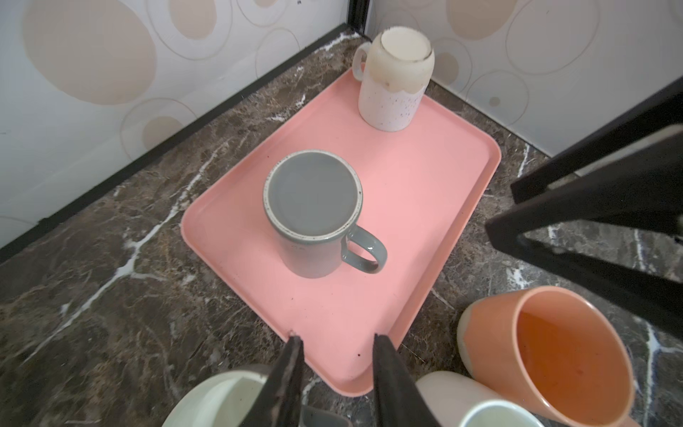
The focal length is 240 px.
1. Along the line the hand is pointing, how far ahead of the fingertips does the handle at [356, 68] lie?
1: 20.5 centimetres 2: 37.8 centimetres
2: 37.8 centimetres
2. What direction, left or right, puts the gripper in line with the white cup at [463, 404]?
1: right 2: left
1: right
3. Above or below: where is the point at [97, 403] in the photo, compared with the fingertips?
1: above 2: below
2: below
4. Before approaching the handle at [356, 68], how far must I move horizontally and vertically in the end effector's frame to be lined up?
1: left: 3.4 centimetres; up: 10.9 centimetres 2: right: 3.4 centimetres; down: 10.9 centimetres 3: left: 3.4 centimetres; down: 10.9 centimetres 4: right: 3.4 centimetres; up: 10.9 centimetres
4: right: 3.4 centimetres; up: 10.9 centimetres
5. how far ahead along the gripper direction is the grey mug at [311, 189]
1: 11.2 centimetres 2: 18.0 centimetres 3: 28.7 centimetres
1: 11.2 centimetres
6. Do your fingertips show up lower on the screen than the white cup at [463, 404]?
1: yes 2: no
2: no
